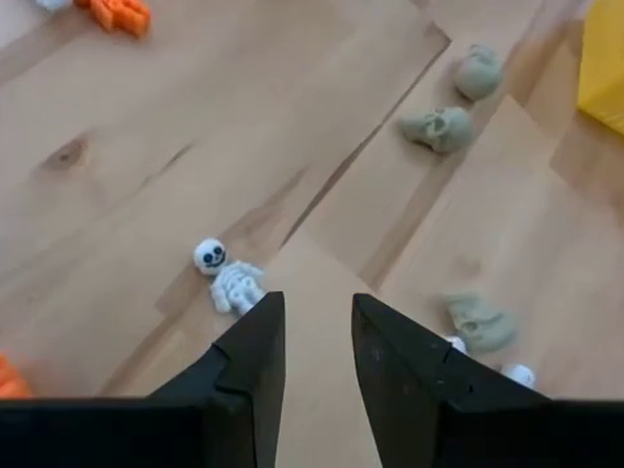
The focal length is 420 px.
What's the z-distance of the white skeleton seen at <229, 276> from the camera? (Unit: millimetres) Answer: In this image, the depth of the white skeleton seen at <229, 276> is roughly 152 millimetres.
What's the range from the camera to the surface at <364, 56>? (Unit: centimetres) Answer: The z-distance from the camera to the surface at <364, 56> is 21.9 centimetres.
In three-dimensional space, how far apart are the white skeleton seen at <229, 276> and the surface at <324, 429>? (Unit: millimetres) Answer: As the crow flies, the white skeleton seen at <229, 276> to the surface at <324, 429> is 69 millimetres.
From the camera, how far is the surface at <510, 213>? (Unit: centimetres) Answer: The surface at <510, 213> lies at roughly 22.6 centimetres from the camera.
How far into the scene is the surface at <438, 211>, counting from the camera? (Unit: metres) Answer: In this image, the depth of the surface at <438, 211> is roughly 0.209 metres.
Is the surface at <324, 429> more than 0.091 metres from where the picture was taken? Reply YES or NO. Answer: YES
